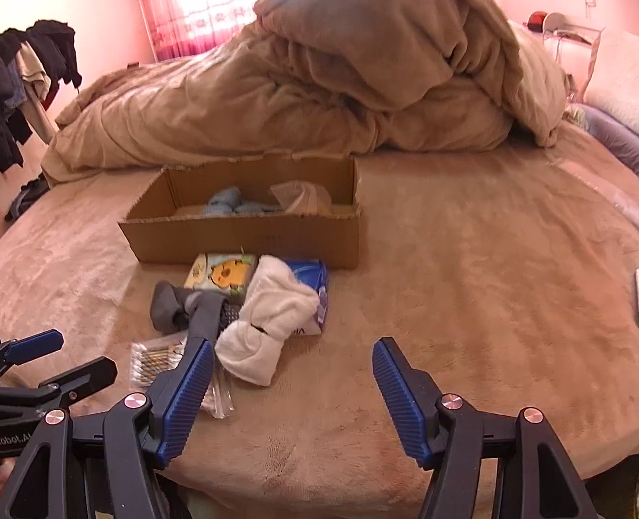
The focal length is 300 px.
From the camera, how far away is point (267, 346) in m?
0.205

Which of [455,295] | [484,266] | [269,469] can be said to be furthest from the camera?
[484,266]

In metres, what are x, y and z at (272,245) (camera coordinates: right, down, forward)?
(-0.043, -0.013, 0.274)

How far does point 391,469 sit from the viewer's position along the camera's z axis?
6.52 inches

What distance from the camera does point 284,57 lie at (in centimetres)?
42.8

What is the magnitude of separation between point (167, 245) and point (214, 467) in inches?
8.66

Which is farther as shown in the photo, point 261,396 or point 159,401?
point 261,396

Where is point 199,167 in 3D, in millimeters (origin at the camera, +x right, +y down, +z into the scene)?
(-151, -119, 350)

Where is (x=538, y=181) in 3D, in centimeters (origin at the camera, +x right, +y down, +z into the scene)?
(38.4, -13.4, 40.6)

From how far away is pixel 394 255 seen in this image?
0.300m

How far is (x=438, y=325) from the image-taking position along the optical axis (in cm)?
23.4

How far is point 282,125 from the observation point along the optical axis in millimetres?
450

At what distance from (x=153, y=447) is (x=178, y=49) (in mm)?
3229

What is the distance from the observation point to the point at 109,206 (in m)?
0.446

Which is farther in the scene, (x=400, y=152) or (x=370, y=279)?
(x=400, y=152)

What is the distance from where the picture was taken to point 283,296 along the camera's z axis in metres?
0.215

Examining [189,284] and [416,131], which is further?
[416,131]

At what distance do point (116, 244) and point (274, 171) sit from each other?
0.241 meters

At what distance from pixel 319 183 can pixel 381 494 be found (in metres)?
0.324

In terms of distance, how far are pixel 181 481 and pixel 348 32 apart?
0.525 meters

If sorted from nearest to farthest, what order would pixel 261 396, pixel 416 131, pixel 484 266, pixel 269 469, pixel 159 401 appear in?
pixel 159 401 → pixel 269 469 → pixel 261 396 → pixel 484 266 → pixel 416 131

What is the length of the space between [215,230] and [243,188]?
11.9cm

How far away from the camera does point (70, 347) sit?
0.770 ft
